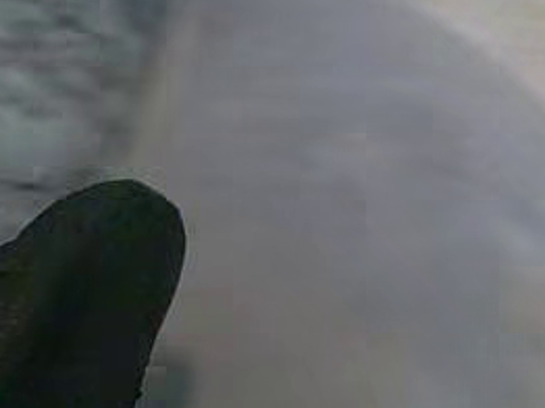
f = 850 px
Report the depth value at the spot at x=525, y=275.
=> 18.0 cm.
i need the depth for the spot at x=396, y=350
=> 15.6 cm.
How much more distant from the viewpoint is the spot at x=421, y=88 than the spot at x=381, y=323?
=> 7.6 cm.
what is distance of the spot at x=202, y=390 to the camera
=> 14.4 cm.
